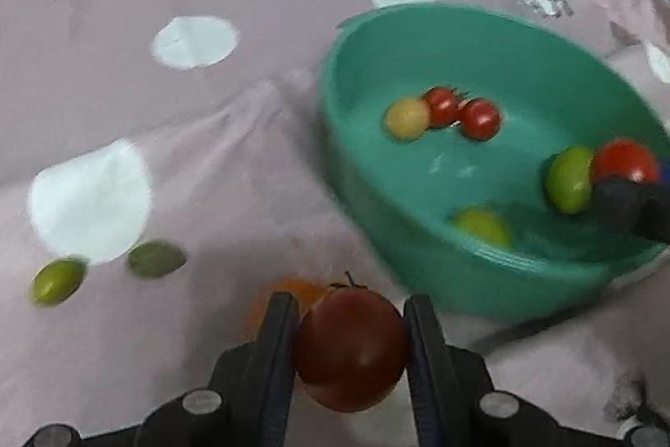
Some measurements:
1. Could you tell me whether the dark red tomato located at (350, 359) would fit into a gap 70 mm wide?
Yes.
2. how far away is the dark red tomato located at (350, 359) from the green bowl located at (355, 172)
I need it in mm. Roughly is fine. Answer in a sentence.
My estimate is 109 mm.
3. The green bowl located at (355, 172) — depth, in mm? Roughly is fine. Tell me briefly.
204 mm.
